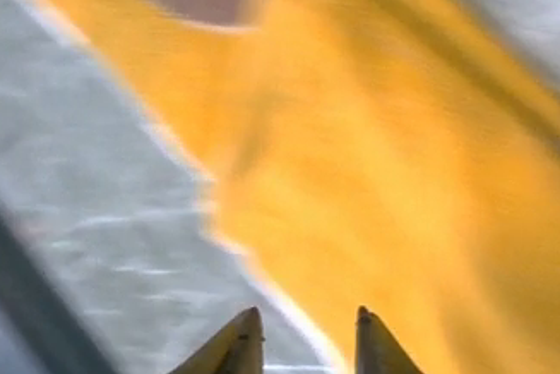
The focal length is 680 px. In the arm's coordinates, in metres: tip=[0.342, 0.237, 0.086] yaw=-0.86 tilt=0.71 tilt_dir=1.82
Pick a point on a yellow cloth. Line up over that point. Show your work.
Yellow cloth: pixel (398, 170)
Where the gripper would land: (446, 213)
Offset right in the image ≈ -0.017 m
Offset up in the image ≈ 0.008 m
Image right, in the arm's axes = (cos(yaw), sin(yaw)) = (cos(-0.86), sin(-0.86)) = (0.652, -0.758)
Image up, in the arm's axes = (-sin(yaw), cos(yaw)) = (0.758, 0.652)
Move = offset right × image right + offset up × image up = -0.017 × (0.652, -0.758) + 0.008 × (0.758, 0.652) = (-0.005, 0.018) m
Target = tip + move = (0.342, 0.237) + (-0.005, 0.018) = (0.337, 0.255) m
Length of the move = √((-0.005)² + 0.018²) = 0.019 m
Lined up before the move (within 0.02 m)? 0.019 < 0.02, so yes
